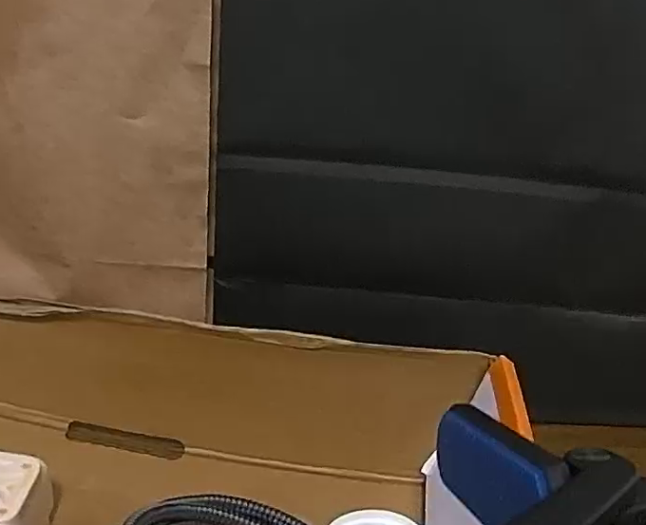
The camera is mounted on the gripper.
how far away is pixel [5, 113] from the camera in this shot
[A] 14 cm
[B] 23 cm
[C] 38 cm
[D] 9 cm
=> [C] 38 cm
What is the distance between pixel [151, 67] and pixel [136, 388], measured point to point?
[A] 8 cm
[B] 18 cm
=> [B] 18 cm
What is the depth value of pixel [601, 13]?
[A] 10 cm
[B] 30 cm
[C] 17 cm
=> [B] 30 cm
